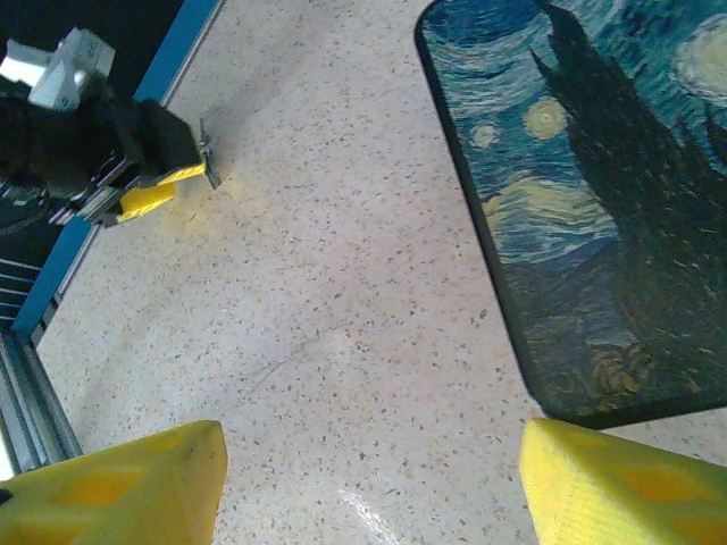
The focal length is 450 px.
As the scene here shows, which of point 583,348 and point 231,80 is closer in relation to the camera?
point 583,348

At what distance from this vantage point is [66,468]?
70 millimetres

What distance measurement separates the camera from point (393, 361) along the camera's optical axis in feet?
0.836

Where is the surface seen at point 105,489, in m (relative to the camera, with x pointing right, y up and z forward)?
(-0.043, -0.035, 0.073)

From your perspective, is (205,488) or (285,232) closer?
(205,488)

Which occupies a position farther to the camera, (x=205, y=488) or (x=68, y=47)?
(x=68, y=47)

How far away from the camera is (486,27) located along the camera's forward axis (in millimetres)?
172

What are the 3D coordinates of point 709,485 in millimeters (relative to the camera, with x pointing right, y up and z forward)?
(49, -30, 63)

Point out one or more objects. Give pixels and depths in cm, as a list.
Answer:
- blue table rail (69, 267): 51.4 cm

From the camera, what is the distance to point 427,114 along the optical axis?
28.2cm

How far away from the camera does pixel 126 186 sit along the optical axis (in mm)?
296

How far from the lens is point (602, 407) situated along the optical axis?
12.3cm

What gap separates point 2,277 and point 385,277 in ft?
1.661

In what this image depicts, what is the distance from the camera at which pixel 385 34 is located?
316 millimetres

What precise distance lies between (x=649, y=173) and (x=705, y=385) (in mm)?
62

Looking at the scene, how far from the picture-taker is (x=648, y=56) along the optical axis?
139 millimetres

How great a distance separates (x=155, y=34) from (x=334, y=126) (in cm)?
33.0

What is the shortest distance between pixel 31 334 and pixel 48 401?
0.125 metres
